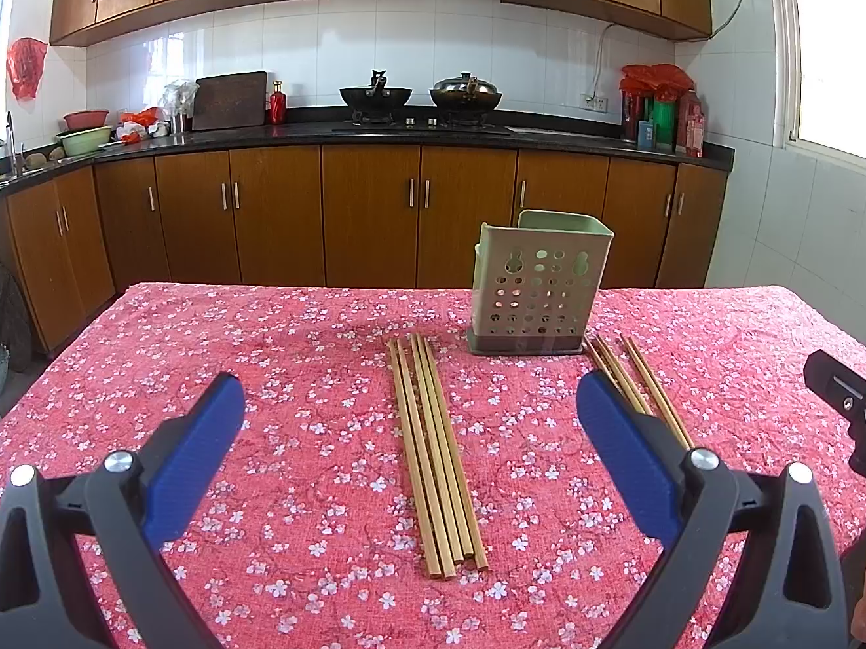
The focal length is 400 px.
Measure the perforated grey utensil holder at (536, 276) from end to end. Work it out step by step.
True size ~ 15.8 cm
Edges: (533, 354), (547, 211)
Size in the image = sqrt((547 - 533)**2 + (354 - 211)**2) = 144 px
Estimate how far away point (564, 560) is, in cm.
19.6
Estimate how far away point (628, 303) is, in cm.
54.0
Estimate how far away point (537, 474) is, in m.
0.269
